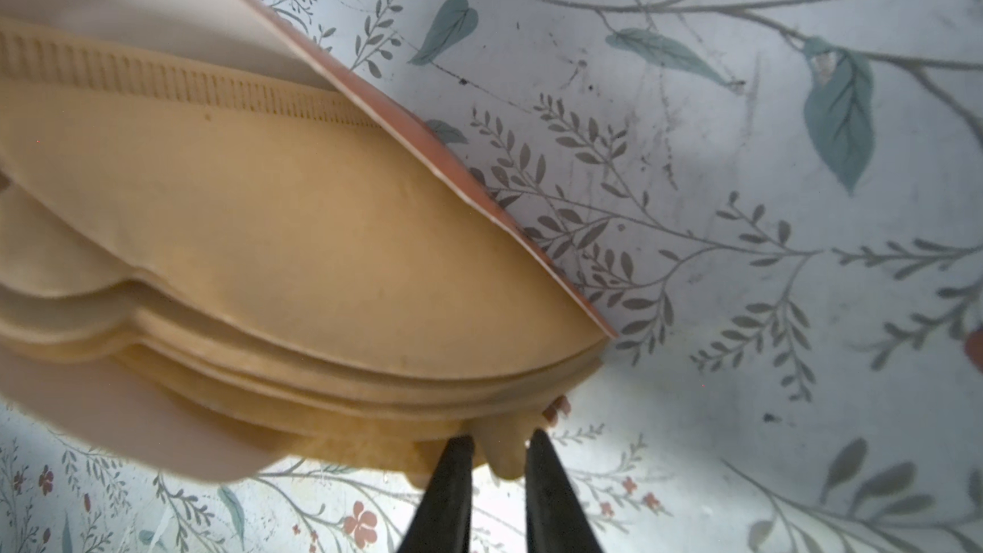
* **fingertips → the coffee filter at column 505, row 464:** 1.3 cm
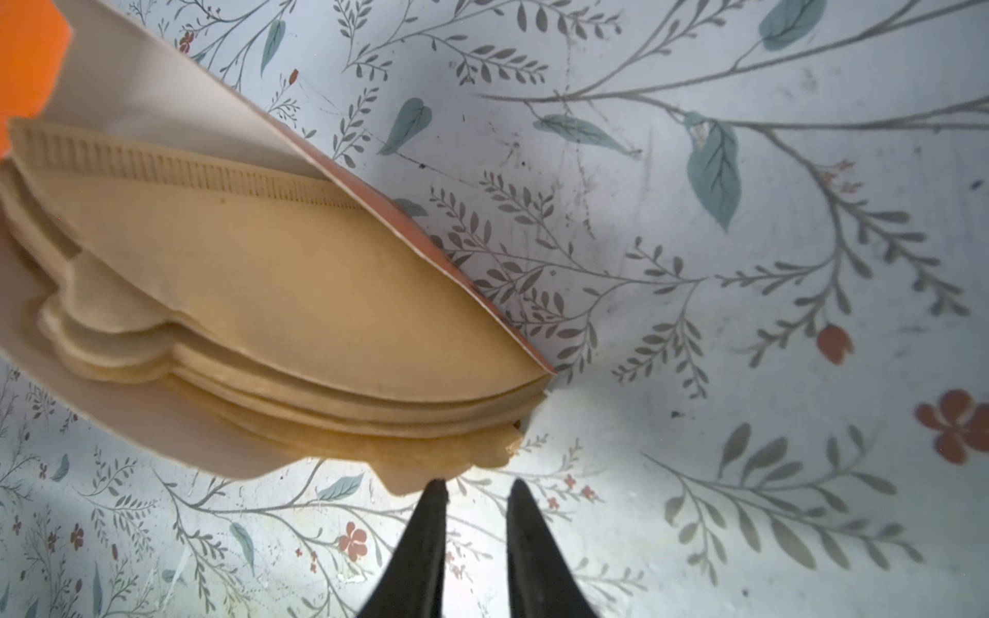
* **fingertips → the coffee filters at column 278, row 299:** 7.1 cm
